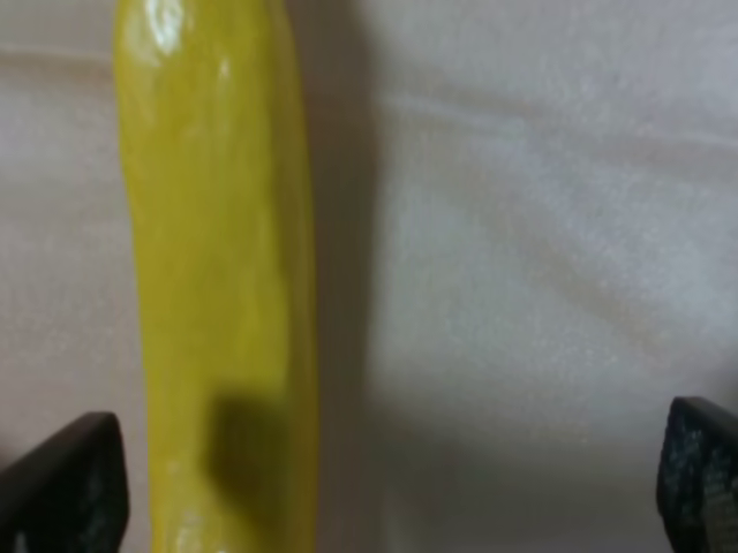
Where in the image do you see the banana, and how far from the camera (in cm)?

x=218, y=289, 13 cm

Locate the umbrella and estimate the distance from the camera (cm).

I can't find the umbrella in this picture.

